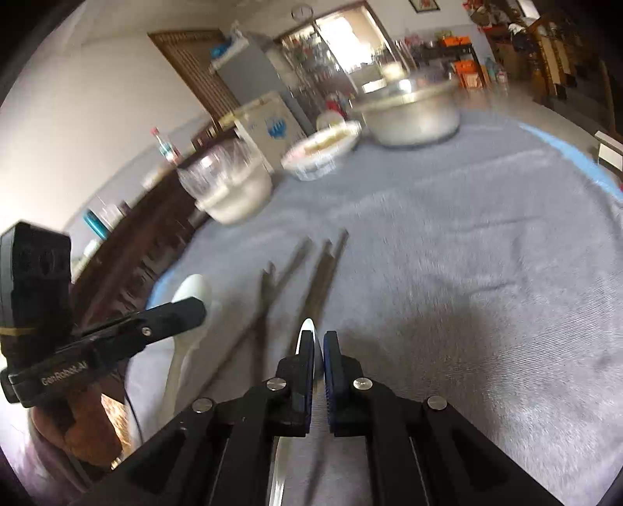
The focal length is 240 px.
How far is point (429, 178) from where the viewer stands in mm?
258

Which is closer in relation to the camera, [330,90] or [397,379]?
[397,379]

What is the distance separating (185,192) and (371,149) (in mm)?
525

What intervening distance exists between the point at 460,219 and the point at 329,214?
0.17m

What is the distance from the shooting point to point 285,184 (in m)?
0.48

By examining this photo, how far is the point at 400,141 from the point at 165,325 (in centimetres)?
39.6

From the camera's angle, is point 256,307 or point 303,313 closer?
point 303,313

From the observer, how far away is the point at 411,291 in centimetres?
17.8

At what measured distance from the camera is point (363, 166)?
362 mm

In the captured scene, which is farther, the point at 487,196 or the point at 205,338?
the point at 205,338

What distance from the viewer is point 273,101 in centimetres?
185.4

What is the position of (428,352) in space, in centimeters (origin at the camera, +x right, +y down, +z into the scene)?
(7.6, 5.2, 14.1)

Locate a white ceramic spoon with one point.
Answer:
(308, 325)

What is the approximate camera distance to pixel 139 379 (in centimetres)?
29.9

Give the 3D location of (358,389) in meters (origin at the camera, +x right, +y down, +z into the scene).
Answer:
(0.015, 0.042, 0.079)

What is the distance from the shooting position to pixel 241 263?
34.7 centimetres

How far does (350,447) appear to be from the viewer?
0.406ft

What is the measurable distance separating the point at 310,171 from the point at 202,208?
23.3 cm
